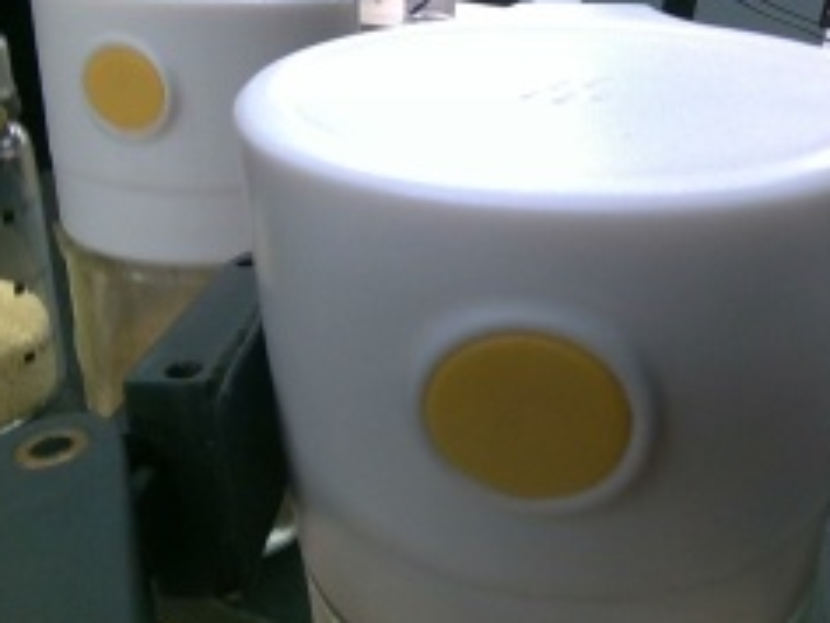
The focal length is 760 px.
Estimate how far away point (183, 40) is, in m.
0.120
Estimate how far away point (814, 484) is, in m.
0.069
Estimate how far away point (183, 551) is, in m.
0.073
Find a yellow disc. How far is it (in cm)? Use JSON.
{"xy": [523, 397], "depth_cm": 5.6}
